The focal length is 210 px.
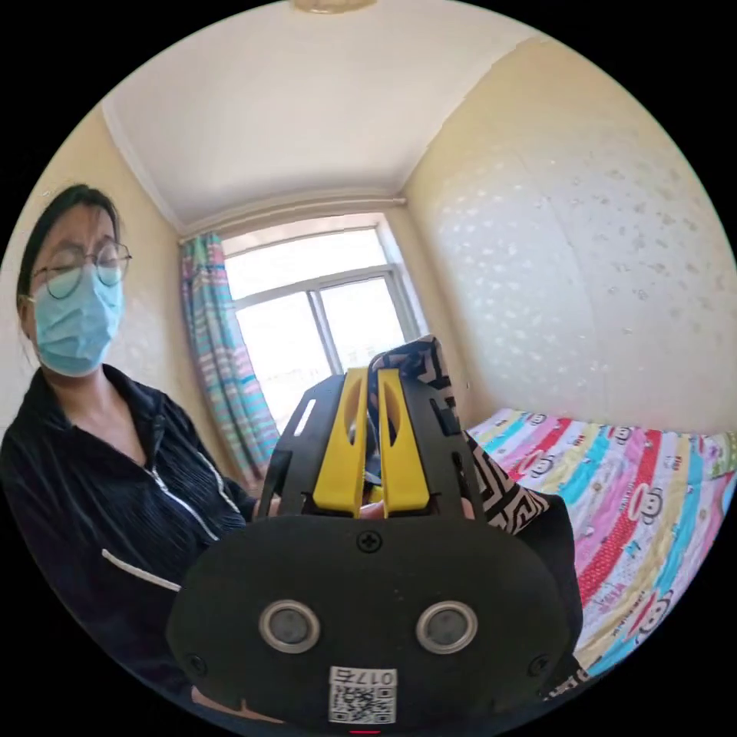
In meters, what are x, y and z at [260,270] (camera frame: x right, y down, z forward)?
(-1.039, -1.005, 1.761)

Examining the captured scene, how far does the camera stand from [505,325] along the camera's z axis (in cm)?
140.1

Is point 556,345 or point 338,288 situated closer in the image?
point 556,345

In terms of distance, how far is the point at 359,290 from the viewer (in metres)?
2.017

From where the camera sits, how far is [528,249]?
99.8 cm

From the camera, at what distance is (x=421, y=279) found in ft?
6.374

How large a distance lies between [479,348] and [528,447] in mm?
972

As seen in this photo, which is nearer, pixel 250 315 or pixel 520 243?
pixel 520 243

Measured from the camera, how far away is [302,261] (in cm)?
187.3

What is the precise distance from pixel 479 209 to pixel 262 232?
6.063ft

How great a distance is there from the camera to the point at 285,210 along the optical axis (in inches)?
60.01

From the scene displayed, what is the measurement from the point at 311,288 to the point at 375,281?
65.7 centimetres

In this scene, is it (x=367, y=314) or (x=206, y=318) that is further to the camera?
(x=367, y=314)

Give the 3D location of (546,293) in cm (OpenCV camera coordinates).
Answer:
(110.7, -50.9, 100.1)

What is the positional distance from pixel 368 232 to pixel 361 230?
89mm

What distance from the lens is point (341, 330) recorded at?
6.417 ft

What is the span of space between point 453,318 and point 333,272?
1.247 m

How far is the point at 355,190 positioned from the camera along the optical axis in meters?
1.722

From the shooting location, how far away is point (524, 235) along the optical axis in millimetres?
977

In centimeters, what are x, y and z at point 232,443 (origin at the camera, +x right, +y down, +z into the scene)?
(-101.2, 49.9, 135.5)

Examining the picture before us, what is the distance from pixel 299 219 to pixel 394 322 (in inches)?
53.79
